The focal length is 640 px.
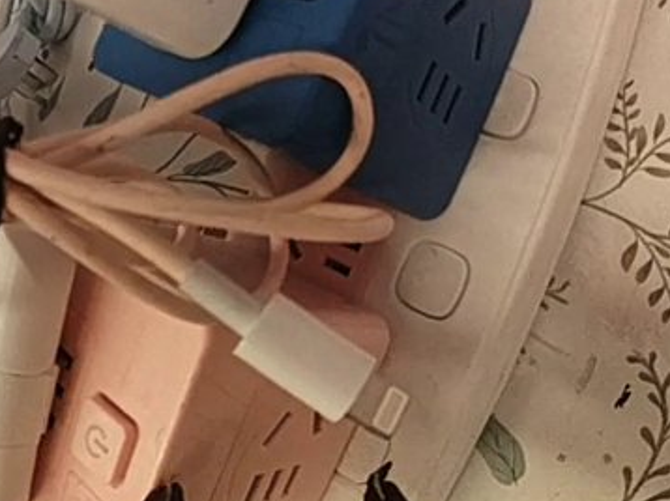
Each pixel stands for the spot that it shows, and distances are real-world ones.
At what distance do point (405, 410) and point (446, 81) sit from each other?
0.241ft

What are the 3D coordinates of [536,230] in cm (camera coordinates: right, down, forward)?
(4.4, -0.4, 13.7)

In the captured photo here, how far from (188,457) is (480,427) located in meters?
0.07

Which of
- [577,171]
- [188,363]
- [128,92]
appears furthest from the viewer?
[128,92]

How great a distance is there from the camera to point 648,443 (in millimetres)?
134

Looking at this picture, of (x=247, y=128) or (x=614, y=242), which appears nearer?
(x=247, y=128)

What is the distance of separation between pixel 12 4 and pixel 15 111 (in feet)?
0.19

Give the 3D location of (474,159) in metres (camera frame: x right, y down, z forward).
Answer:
(0.032, -0.020, 0.145)

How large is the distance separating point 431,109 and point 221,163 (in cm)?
10.8

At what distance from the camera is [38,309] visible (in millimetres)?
93

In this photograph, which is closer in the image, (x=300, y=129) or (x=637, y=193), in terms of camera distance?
(x=300, y=129)

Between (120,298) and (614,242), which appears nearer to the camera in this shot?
(120,298)

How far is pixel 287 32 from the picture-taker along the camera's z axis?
0.10 m

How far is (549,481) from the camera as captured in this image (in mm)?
145

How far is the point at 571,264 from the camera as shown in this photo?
0.496 ft

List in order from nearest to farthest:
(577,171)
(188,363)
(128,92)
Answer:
(188,363)
(577,171)
(128,92)

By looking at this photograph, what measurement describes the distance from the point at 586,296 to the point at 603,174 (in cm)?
3.0

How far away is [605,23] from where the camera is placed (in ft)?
0.45

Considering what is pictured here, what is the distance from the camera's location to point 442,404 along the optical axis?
141 mm

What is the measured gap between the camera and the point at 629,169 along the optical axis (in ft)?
0.48

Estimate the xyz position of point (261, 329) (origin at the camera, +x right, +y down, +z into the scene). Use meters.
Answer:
(-0.009, 0.010, 0.081)

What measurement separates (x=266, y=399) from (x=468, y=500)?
7.6cm

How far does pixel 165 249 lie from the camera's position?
7.9 cm
